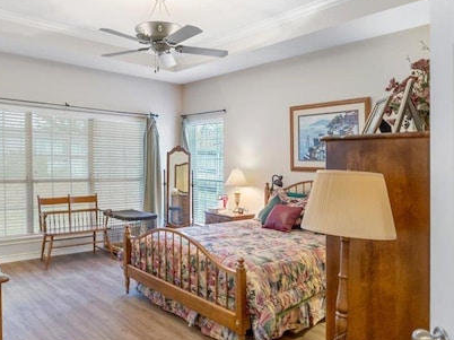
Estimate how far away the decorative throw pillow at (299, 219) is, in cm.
412.5
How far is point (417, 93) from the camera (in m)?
1.432
